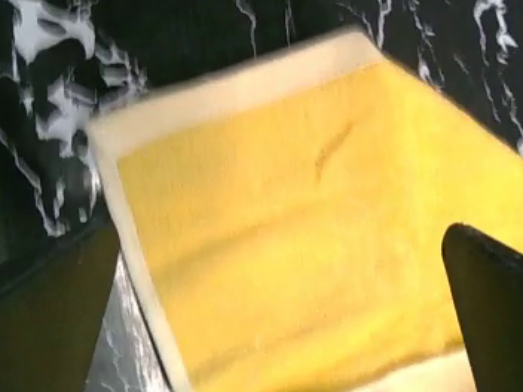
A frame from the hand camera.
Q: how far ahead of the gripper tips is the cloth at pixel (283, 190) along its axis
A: 0.071 metres
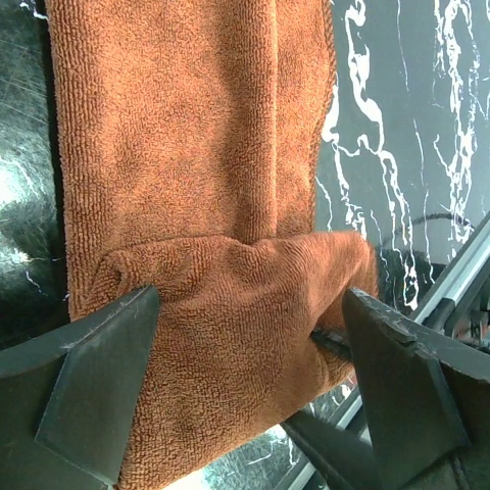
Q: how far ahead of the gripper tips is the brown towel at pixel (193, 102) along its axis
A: 0.067 metres
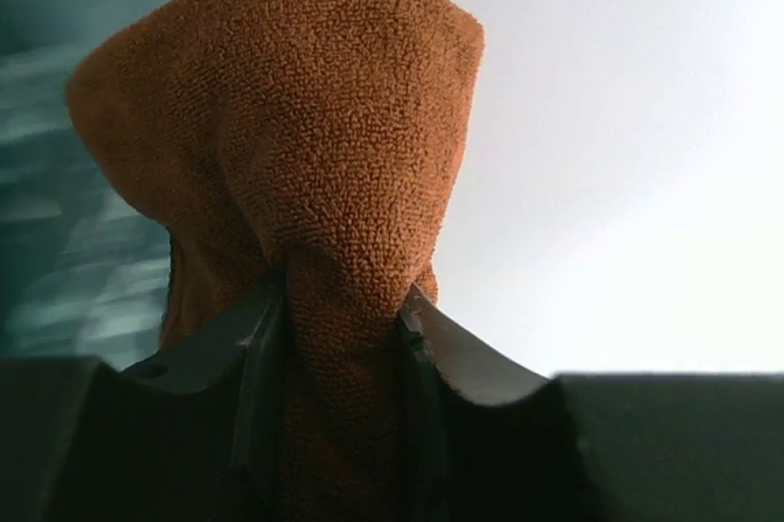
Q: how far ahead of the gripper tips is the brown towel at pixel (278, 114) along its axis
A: 0.007 metres
